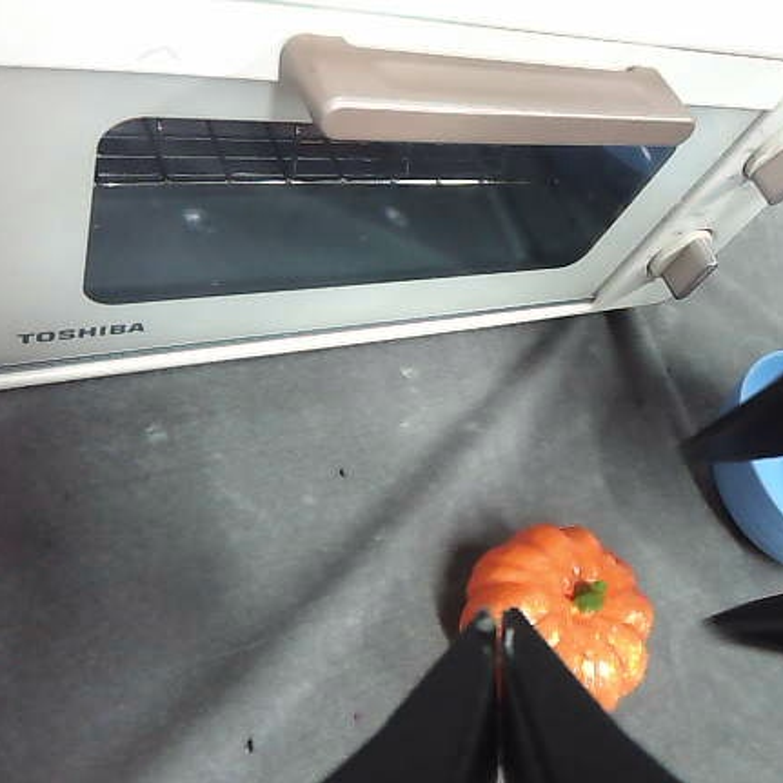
### Compute the distance between the fingertips and the pumpkin @ x=562, y=609.
A: 37.8 cm
B: 21.8 cm
B

